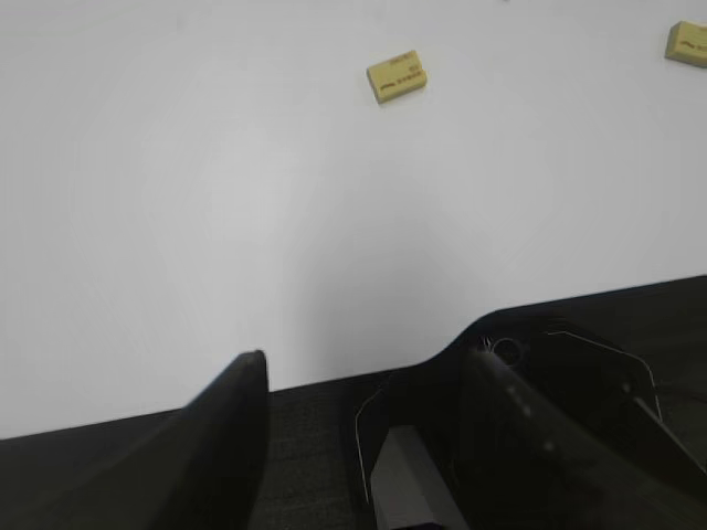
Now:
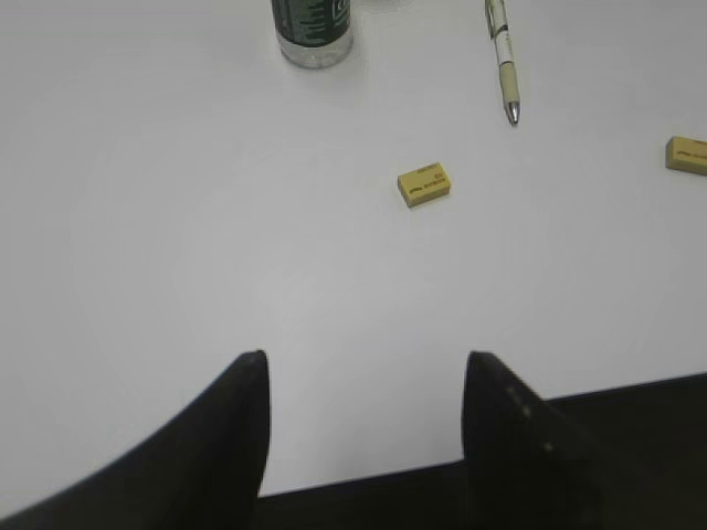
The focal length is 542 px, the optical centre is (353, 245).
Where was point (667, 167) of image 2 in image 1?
[667, 57]
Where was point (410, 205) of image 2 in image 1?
[380, 102]
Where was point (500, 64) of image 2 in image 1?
out of view
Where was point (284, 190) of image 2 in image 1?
[237, 79]
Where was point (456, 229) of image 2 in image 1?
[430, 131]
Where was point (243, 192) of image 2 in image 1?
[190, 81]
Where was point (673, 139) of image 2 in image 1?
[679, 24]
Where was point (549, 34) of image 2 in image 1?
out of view
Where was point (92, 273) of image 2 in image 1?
[28, 179]
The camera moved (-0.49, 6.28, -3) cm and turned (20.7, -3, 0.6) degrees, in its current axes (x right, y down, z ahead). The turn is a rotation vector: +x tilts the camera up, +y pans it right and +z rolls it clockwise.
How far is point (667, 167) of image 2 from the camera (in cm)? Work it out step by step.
Match in image 1: (667, 57)
Lens distortion: small
Without the rotation = (667, 57) rotated by (-20.7, 3, -0.6) degrees = (686, 254)
Shift in y = 254 - 167 = 87 px
Pixels from centre = 254 - 245 = 9 px
Depth = (focal length * move down - pixels from centre * move ahead) / shift = (542 * 6.28 - 9 * (-3)) / 87 = (3403.76 - (-27)) / 87 = 3430.76 / 87 = 39.4 cm
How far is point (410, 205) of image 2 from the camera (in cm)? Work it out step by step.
Match in image 1: (380, 102)
Lens distortion: small
Without the rotation = (380, 102) rotated by (-20.7, 3, -0.6) degrees = (407, 301)
Shift in y = 301 - 205 = 96 px
Pixels from centre = 301 - 245 = 56 px
Depth = (focal length * move down - pixels from centre * move ahead) / shift = (542 * 6.28 - 56 * (-3)) / 96 = (3403.76 - (-168)) / 96 = 3571.76 / 96 = 37.2 cm
